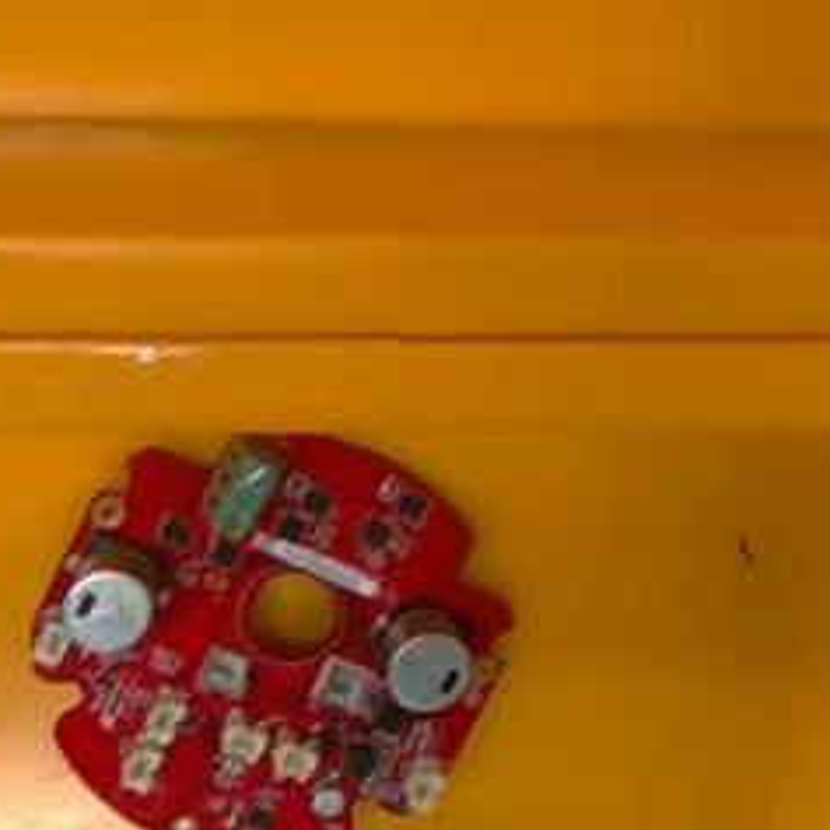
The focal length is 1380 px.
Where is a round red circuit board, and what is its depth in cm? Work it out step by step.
Location: (180, 705)
Endpoints: (72, 547), (464, 743)
Size in the image = sqrt((464 - 72)^2 + (743 - 547)^2) = 438 px
Real size: about 9.1 cm
Depth = focal length * real size / size in the image = 1380 * 9.1 / 438 = 28.7 cm
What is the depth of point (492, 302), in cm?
20.7
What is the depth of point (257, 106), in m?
0.258
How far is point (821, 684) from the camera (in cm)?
31.1
